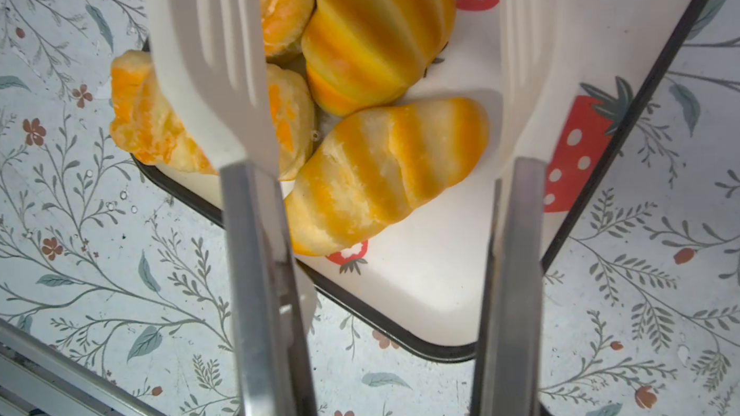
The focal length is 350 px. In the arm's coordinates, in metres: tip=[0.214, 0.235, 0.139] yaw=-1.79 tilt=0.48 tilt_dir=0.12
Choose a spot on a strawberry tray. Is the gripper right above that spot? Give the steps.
Strawberry tray: at (439, 291)
Where the gripper would land: (423, 267)
Error right in the image ~ 0.009 m
Error up in the image ~ -0.013 m
Image right, in the arm's axes = (cos(yaw), sin(yaw)) = (cos(-1.79), sin(-1.79)) = (-0.217, -0.976)
Image up, in the arm's axes = (-sin(yaw), cos(yaw)) = (0.976, -0.217)
Move = error right * image right + error up * image up = 0.009 * (-0.217, -0.976) + (-0.013) * (0.976, -0.217) = (-0.015, -0.006) m
New position = tip + move = (0.214, 0.235) + (-0.015, -0.006) = (0.199, 0.229) m
Length of the move = sqrt((-0.015)**2 + (-0.006)**2) = 0.016 m
Lined up (within 0.02 m)? 0.016 < 0.02, so yes
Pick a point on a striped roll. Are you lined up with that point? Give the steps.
Striped roll: at (385, 170)
Where the gripper would land: (423, 267)
Error right in the image ~ -0.016 m
Error up in the image ~ 0.055 m
Image right, in the arm's axes = (cos(yaw), sin(yaw)) = (cos(-1.79), sin(-1.79)) = (-0.217, -0.976)
Image up, in the arm's axes = (-sin(yaw), cos(yaw)) = (0.976, -0.217)
Move = error right * image right + error up * image up = -0.016 * (-0.217, -0.976) + 0.055 * (0.976, -0.217) = (0.057, 0.004) m
New position = tip + move = (0.214, 0.235) + (0.057, 0.004) = (0.271, 0.239) m
Length of the move = sqrt(0.057**2 + 0.004**2) = 0.057 m
Lined up (within 0.02 m)? 0.057 >= 0.02, so no
